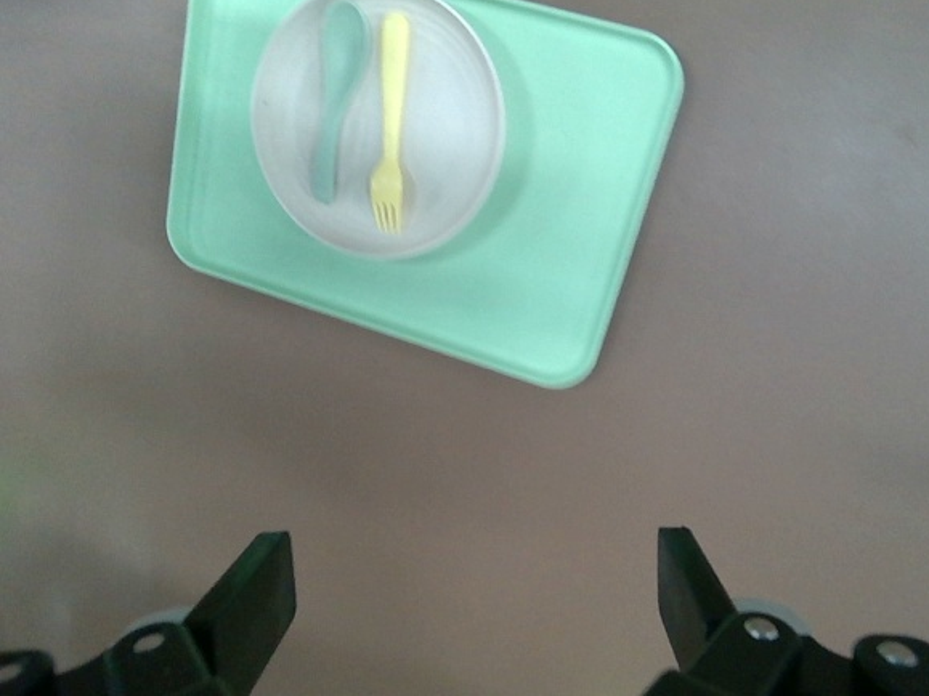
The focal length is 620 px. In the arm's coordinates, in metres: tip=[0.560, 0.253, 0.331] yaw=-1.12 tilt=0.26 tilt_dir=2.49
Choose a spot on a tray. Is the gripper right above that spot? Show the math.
Tray: at (515, 299)
Where the gripper would land: (596, 296)
Offset right in the image ≈ -0.062 m
Offset up in the image ≈ -0.003 m
Image right, in the arm's axes = (cos(yaw), sin(yaw)) = (cos(-1.12), sin(-1.12)) = (0.436, -0.900)
Image up, in the arm's axes = (-sin(yaw), cos(yaw)) = (0.900, 0.436)
Move = offset right × image right + offset up × image up = -0.062 × (0.436, -0.900) + (-0.003) × (0.900, 0.436) = (-0.030, 0.054) m
Target = tip + move = (0.560, 0.253) + (-0.030, 0.054) = (0.530, 0.307) m
Length of the move = √((-0.030)² + 0.054²) = 0.062 m
Lined up (within 0.02 m)? 0.062 ≥ 0.02, so no
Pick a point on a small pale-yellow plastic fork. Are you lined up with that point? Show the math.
Small pale-yellow plastic fork: at (387, 182)
Where the gripper would land: (596, 296)
Offset right in the image ≈ -0.158 m
Offset up in the image ≈ 0.087 m
Image right, in the arm's axes = (cos(yaw), sin(yaw)) = (cos(-1.12), sin(-1.12)) = (0.436, -0.900)
Image up, in the arm's axes = (-sin(yaw), cos(yaw)) = (0.900, 0.436)
Move = offset right × image right + offset up × image up = -0.158 × (0.436, -0.900) + 0.087 × (0.900, 0.436) = (0.009, 0.180) m
Target = tip + move = (0.560, 0.253) + (0.009, 0.180) = (0.569, 0.433) m
Length of the move = √(0.009² + 0.180²) = 0.180 m
Lined up (within 0.02 m)? 0.180 ≥ 0.02, so no
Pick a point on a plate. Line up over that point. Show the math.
Plate: at (454, 117)
Where the gripper would land: (596, 296)
Offset right in the image ≈ -0.106 m
Offset up in the image ≈ 0.132 m
Image right, in the arm's axes = (cos(yaw), sin(yaw)) = (cos(-1.12), sin(-1.12)) = (0.436, -0.900)
Image up, in the arm's axes = (-sin(yaw), cos(yaw)) = (0.900, 0.436)
Move = offset right × image right + offset up × image up = -0.106 × (0.436, -0.900) + 0.132 × (0.900, 0.436) = (0.073, 0.153) m
Target = tip + move = (0.560, 0.253) + (0.073, 0.153) = (0.633, 0.406) m
Length of the move = √(0.073² + 0.153²) = 0.170 m
Lined up to begin with (within 0.02 m)? 0.170 ≥ 0.02, so no
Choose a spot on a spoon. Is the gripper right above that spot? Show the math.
Spoon: at (344, 23)
Where the gripper would land: (596, 296)
Offset right in the image ≈ -0.181 m
Offset up in the image ≈ 0.199 m
Image right, in the arm's axes = (cos(yaw), sin(yaw)) = (cos(-1.12), sin(-1.12)) = (0.436, -0.900)
Image up, in the arm's axes = (-sin(yaw), cos(yaw)) = (0.900, 0.436)
Move = offset right × image right + offset up × image up = -0.181 × (0.436, -0.900) + 0.199 × (0.900, 0.436) = (0.100, 0.250) m
Target = tip + move = (0.560, 0.253) + (0.100, 0.250) = (0.660, 0.503) m
Length of the move = √(0.100² + 0.250²) = 0.269 m
Lined up (within 0.02 m)? 0.269 ≥ 0.02, so no
